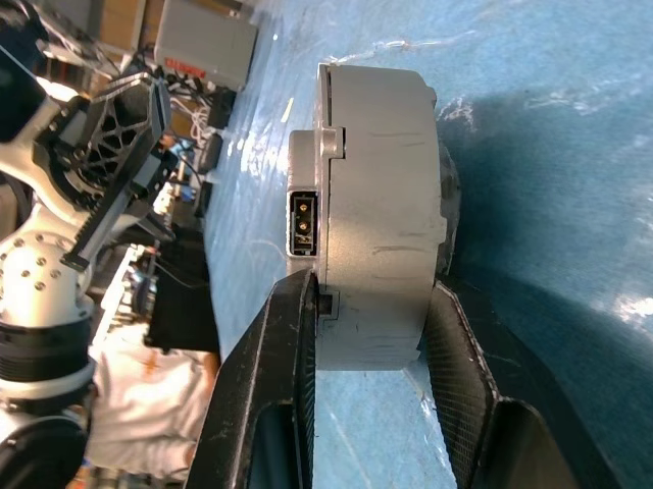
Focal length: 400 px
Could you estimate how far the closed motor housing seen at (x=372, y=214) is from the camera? approximately 0.083 metres
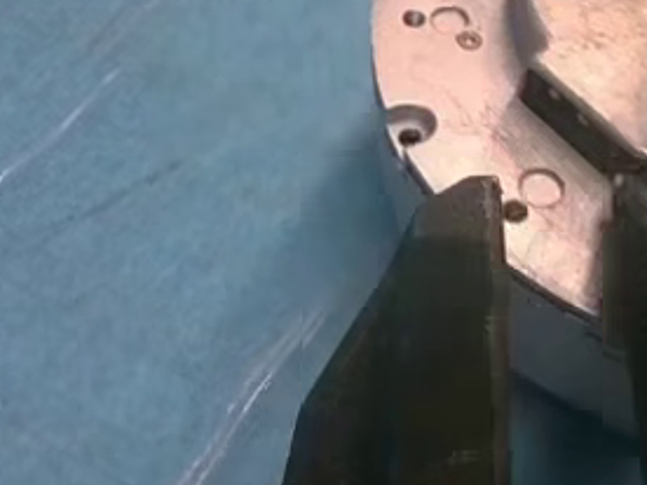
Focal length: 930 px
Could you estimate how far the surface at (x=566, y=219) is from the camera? approximately 0.102 metres
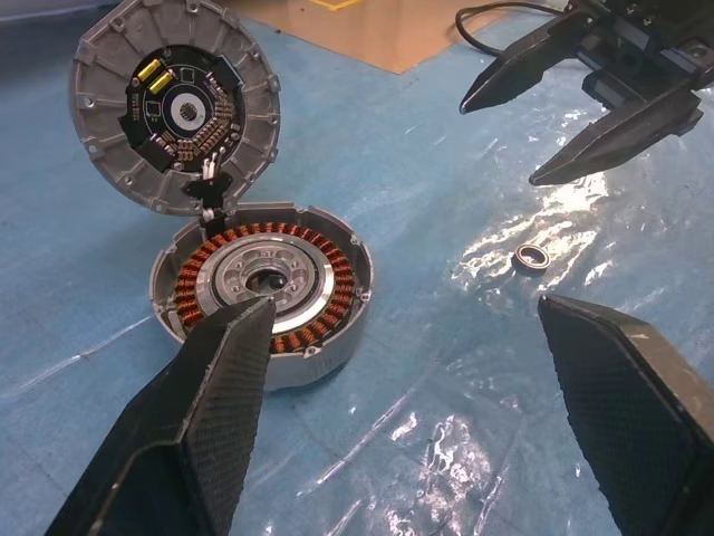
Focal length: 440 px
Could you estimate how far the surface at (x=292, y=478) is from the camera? approximately 0.164 metres
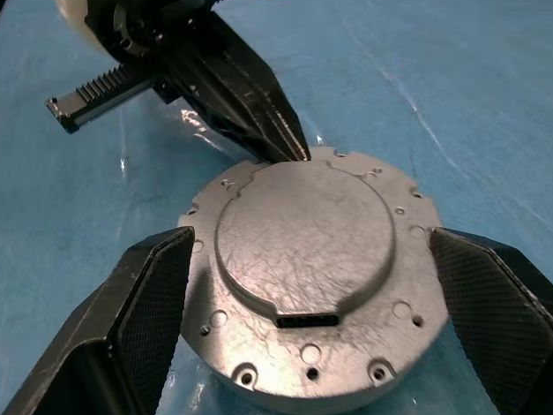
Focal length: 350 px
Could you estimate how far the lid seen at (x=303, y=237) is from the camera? approximately 0.103 metres
